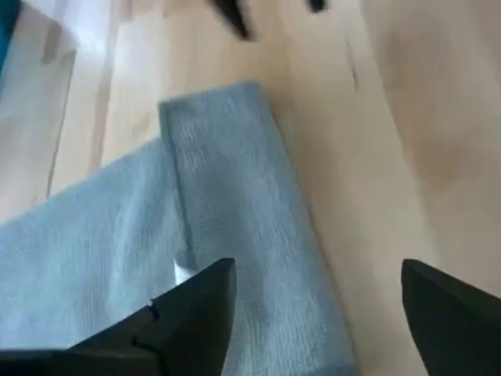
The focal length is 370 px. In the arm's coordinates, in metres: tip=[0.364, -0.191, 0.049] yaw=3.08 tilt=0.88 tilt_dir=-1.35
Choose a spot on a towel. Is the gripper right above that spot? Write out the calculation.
Towel: pixel (194, 202)
Spot straight below the gripper: (344, 303)
Offset right in the picture: about -0.063 m
Offset up in the picture: about 0.048 m
Picture right, in the arm's axes = (cos(yaw), sin(yaw)) = (cos(3.08), sin(3.08)) = (-0.998, 0.062)
Picture up, in the arm's axes = (-sin(yaw), cos(yaw)) = (-0.062, -0.998)
Move = offset right * picture right + offset up * picture up = -0.063 * (-0.998, 0.062) + 0.048 * (-0.062, -0.998) = (0.060, -0.052) m
Target = tip + move = (0.364, -0.191) + (0.060, -0.052) = (0.424, -0.243) m
Length of the move = sqrt(0.060^2 + (-0.052)^2) = 0.079 m
Lined up (within 0.02 m)? 0.079 >= 0.02, so no
